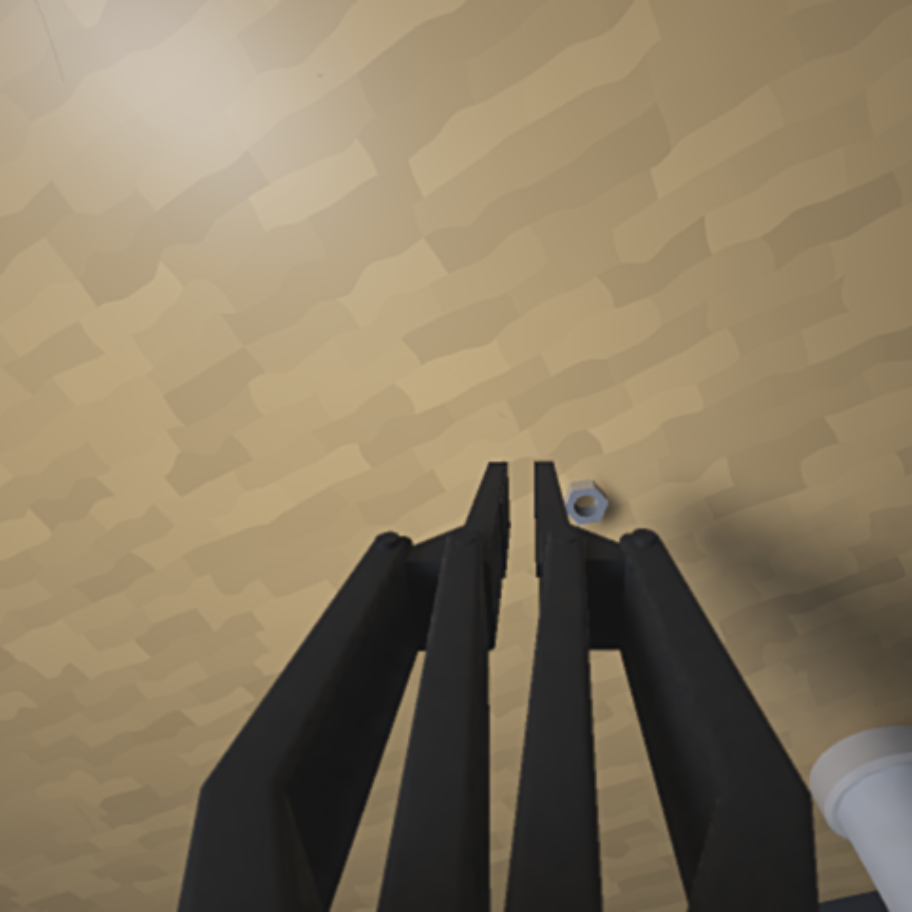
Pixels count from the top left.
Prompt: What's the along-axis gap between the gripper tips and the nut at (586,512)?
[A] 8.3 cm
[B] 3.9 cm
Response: [A] 8.3 cm

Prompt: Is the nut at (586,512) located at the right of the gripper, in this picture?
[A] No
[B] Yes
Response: [B] Yes

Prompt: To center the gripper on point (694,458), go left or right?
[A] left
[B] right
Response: [B] right

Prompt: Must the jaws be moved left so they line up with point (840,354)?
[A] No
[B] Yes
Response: [A] No

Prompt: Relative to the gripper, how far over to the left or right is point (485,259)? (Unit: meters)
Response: Left 0.018 m.

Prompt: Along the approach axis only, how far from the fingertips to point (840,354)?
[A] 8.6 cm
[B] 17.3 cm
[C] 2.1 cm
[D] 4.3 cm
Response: [A] 8.6 cm

